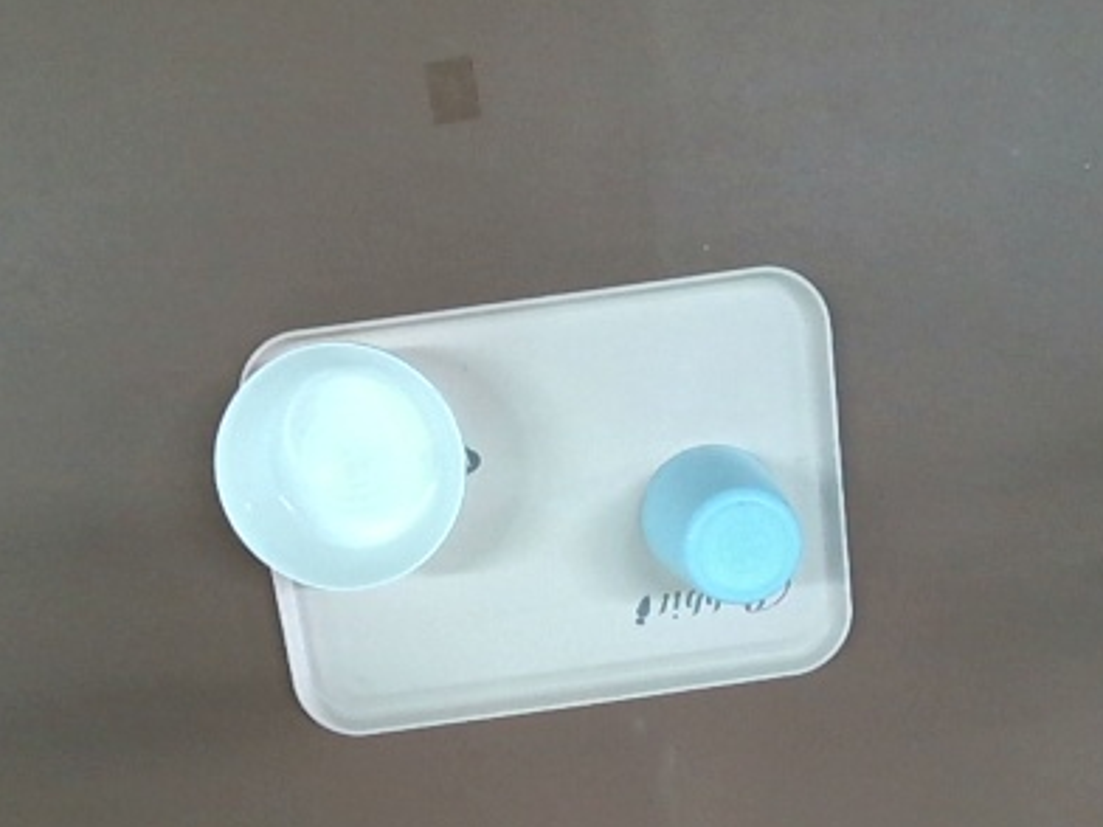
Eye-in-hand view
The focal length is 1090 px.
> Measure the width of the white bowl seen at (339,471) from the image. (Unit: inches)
4.7
